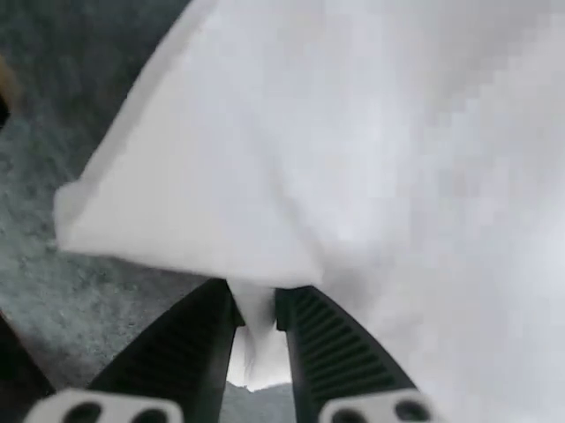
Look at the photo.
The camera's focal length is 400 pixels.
Is point 465,295 in excess of 30 cm from the lens?
no

Depth estimate for the white shirt seen at 353,150, please. In centimeters, please. Leave out the unit.
12.5

How far is point 372,222 beyond point 429,86 as seen from the camera (centimeters)? Leave out the unit.
2.4

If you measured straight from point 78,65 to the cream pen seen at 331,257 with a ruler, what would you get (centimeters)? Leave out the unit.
not visible

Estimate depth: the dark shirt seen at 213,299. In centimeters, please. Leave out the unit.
not in view

